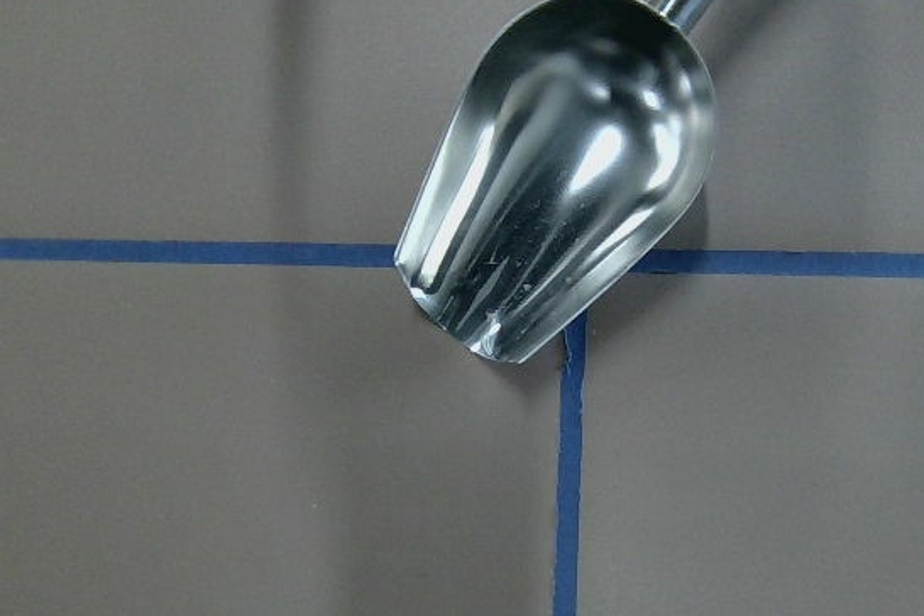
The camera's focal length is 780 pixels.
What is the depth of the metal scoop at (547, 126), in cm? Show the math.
True size ~ 9.7 cm
Opposite edges: (466, 89), (696, 196)
Apparent size = sqrt((696 - 466)**2 + (196 - 89)**2) = 254 px
Distance from the camera = focal length * true size / apparent size = 780 * 9.7 / 254 = 29.8 cm
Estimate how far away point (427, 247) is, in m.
0.316
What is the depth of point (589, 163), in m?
0.307
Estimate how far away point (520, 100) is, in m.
0.305
